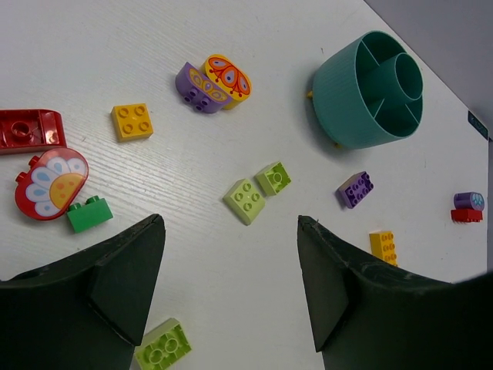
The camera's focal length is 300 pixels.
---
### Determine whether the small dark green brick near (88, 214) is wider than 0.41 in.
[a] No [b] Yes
b

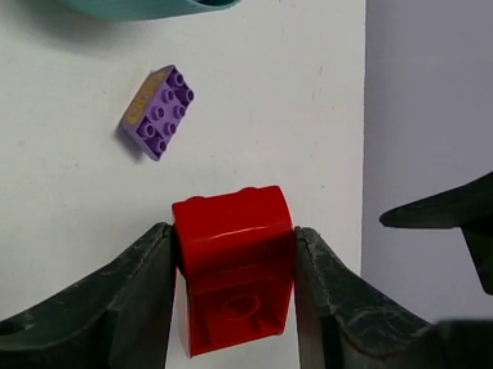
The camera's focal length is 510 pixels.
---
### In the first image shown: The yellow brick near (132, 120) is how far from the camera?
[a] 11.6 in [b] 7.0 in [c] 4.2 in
a

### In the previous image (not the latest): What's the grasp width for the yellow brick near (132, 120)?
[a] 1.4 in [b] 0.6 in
a

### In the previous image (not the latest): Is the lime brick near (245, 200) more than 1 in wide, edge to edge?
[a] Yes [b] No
a

